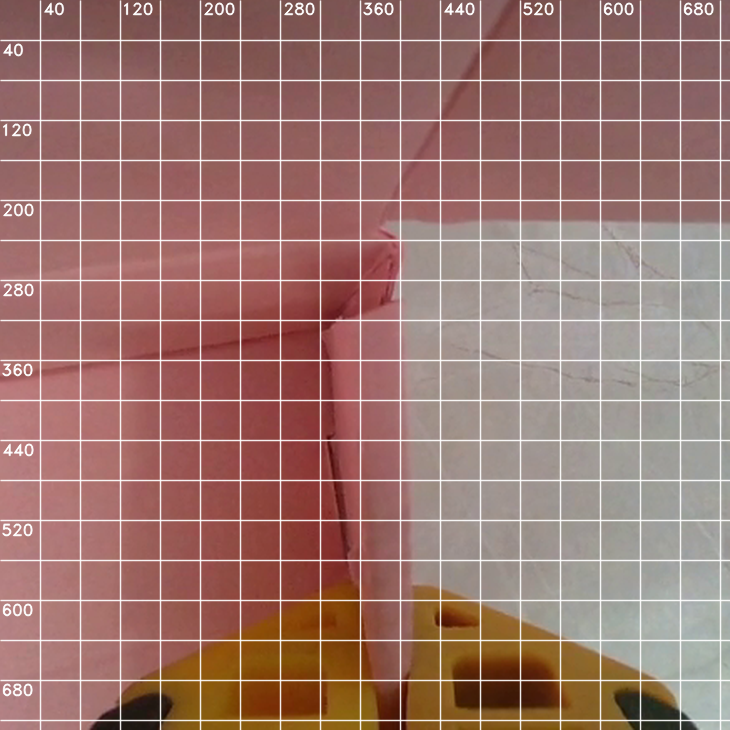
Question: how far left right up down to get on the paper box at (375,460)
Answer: Lining the jaws up with the paper box at (375,460) requires a translation of 0.2 cm to the left and 3.2 cm up.

